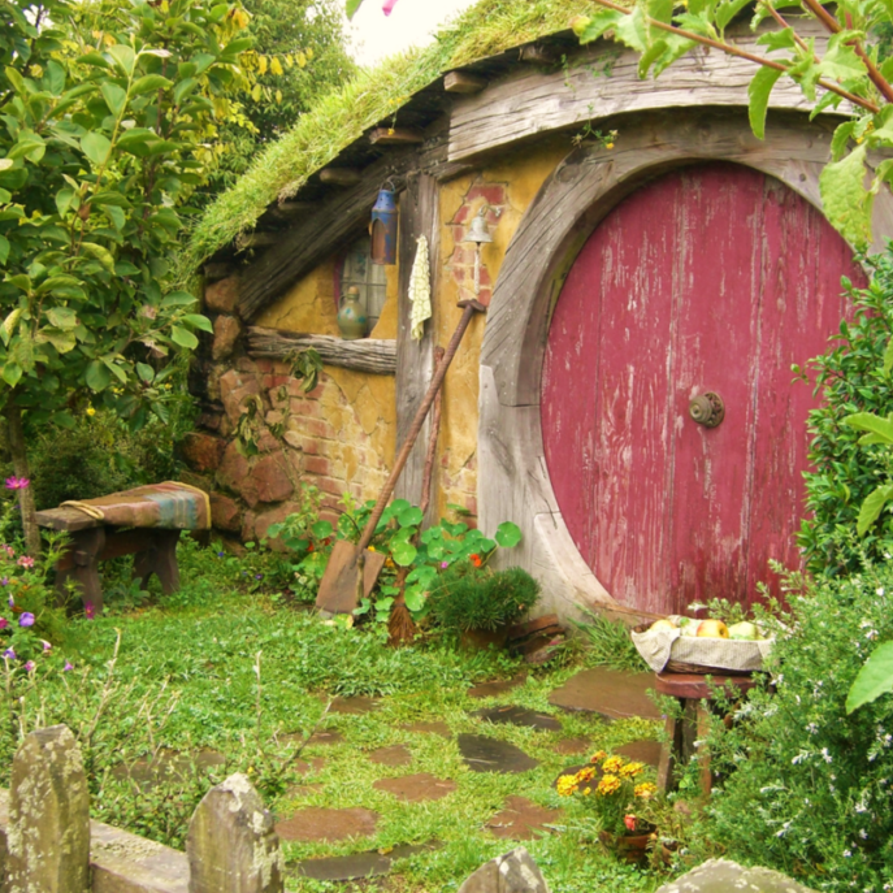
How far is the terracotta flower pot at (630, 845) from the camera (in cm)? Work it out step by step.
Edges: (598, 836), (655, 836)
Physical size ~ 16.4 cm
Size in the image = 655 - 598 = 57 px
Focal length ~ 1090 px
Depth = focal length * physical size / size in the image = 1090 * 16.4 / 57 = 313.6 cm
